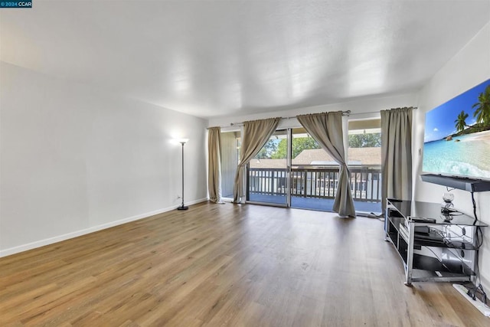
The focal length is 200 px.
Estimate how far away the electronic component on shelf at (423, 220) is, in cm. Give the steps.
Edges: (408, 218), (435, 221)
Real size ~ 25.3 cm
Apparent size = sqrt((435 - 408)**2 + (221 - 218)**2) = 27 px
Distance from the camera = focal length * real size / apparent size = 200 * 25.3 / 27 = 187.4 cm
